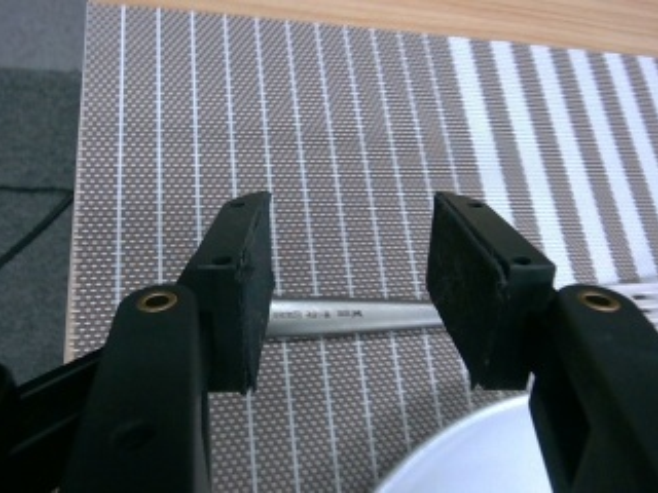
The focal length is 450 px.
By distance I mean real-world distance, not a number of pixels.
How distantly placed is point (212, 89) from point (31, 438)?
142 mm

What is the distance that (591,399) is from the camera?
0.202 feet

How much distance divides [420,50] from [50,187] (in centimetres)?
83.9

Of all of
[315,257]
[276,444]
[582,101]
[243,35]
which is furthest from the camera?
[582,101]

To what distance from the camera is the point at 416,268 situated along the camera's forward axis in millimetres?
170

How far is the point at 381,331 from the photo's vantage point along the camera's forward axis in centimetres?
15.9

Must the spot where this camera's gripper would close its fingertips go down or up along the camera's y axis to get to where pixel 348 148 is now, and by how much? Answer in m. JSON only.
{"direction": "up", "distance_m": 0.035}

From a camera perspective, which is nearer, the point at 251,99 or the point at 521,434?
the point at 521,434

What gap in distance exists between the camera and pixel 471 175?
0.619ft

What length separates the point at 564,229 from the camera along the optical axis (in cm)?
19.2

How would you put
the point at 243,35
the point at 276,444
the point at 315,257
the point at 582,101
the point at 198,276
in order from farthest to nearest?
the point at 582,101
the point at 243,35
the point at 315,257
the point at 276,444
the point at 198,276

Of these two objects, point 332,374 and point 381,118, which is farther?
point 381,118

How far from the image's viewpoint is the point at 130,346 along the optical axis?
0.07 metres

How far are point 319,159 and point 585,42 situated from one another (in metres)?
0.17

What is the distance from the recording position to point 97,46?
0.17m

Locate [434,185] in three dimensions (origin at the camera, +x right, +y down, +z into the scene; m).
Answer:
(0.043, -0.025, 0.183)

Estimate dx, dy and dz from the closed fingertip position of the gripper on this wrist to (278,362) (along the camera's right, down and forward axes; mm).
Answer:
(-21, 43, 41)

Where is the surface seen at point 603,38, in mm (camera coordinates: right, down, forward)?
(146, -111, 237)

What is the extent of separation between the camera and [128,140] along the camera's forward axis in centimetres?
16.0

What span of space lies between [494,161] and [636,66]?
0.379 feet

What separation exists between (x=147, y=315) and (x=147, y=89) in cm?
12.5

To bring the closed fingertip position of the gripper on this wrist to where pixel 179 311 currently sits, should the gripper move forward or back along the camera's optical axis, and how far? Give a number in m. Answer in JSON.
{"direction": "back", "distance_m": 0.035}

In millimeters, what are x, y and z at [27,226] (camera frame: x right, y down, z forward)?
(-545, -35, 796)

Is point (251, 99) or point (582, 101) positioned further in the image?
point (582, 101)

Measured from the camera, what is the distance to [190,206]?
0.518 ft

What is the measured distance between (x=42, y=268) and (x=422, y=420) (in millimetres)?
831

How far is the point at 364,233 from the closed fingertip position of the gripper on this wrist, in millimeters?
63
